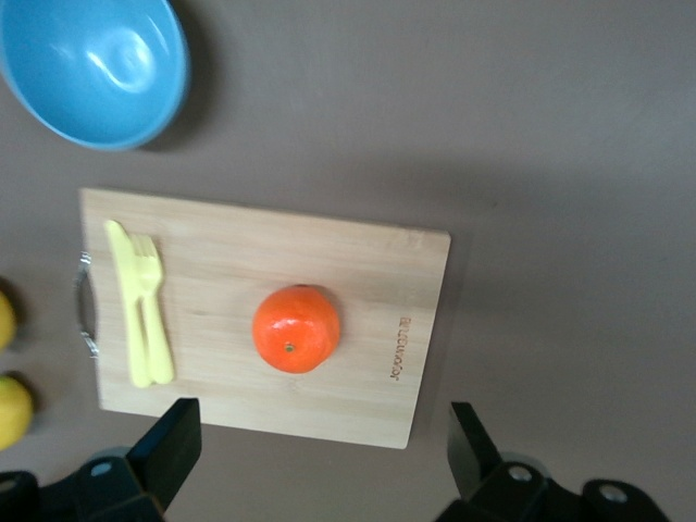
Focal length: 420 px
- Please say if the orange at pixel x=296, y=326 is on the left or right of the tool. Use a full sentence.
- The orange at pixel x=296, y=326 lies to the gripper's left.
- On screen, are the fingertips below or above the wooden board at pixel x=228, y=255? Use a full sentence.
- The fingertips appear below the wooden board at pixel x=228, y=255 in the photo.
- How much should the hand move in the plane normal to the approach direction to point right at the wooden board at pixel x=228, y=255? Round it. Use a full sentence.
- To center the wooden board at pixel x=228, y=255 on the tool axis, the gripper moves 10 cm to the left and 5 cm up.
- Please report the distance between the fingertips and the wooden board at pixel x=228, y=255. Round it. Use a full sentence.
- From the end effector fingertips to the wooden board it is 25 cm.
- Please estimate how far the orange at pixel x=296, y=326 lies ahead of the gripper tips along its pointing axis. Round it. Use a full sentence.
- Ignoring sideways offset, the orange at pixel x=296, y=326 is ahead of the fingertips along the tool axis by 19 cm.
